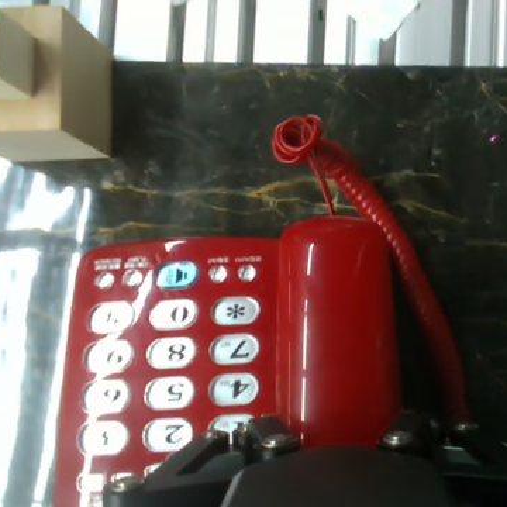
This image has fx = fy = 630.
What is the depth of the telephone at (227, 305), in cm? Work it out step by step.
Real span: about 17.6 cm
Edges: (69, 338), (419, 265)
Span in pixels = sqrt((419 - 69)^2 + (338 - 265)^2) = 358 px
Distance = focal length * real span / span in pixels = 630 * 17.6 / 358 = 31.0 cm
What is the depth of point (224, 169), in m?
0.352
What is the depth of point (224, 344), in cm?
30.5
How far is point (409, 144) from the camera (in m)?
0.350
